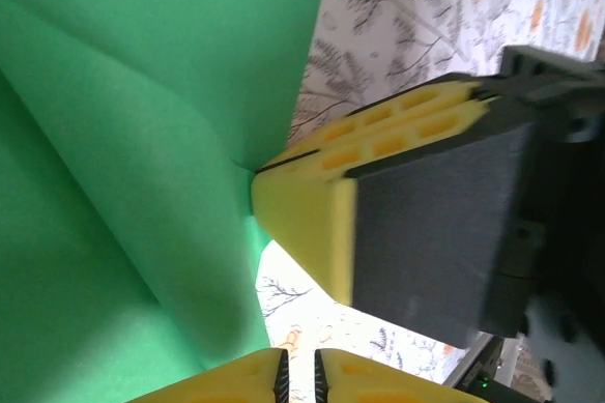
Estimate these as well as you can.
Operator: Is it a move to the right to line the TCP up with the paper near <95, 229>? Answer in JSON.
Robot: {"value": false}
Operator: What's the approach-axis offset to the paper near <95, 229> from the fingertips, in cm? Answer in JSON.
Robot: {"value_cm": 0.8}
